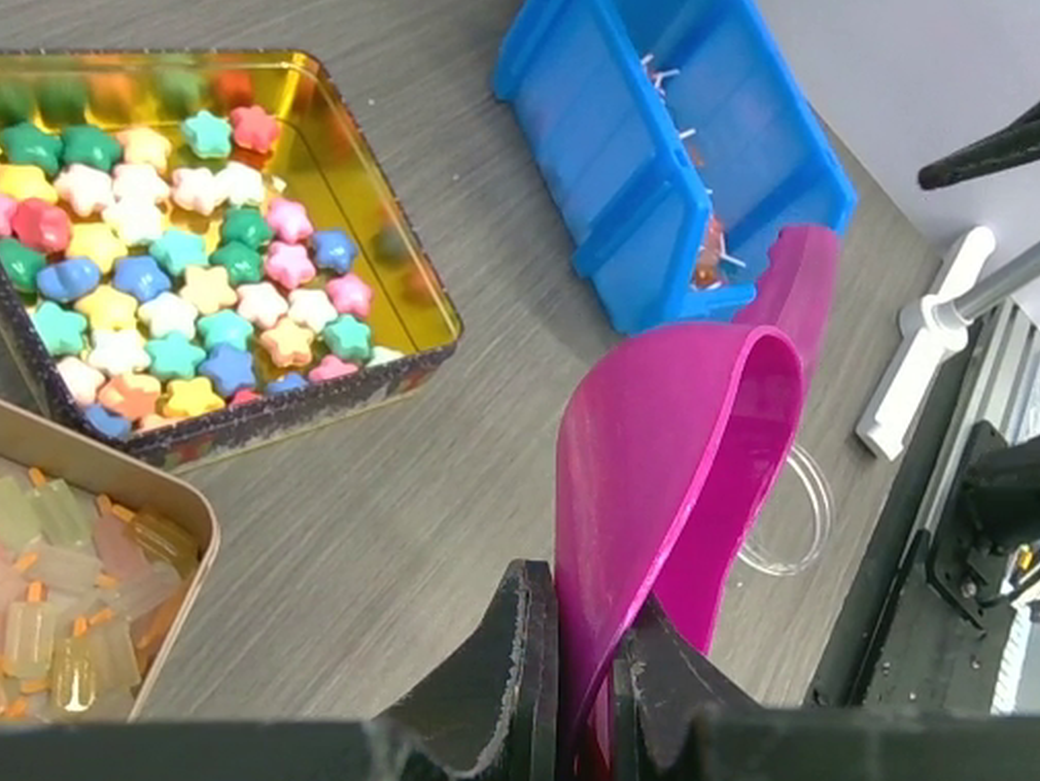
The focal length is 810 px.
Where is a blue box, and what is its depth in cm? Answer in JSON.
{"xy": [622, 178], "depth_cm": 46.6}
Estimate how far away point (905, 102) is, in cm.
75.8
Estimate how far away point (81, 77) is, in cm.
34.4
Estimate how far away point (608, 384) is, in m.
0.158
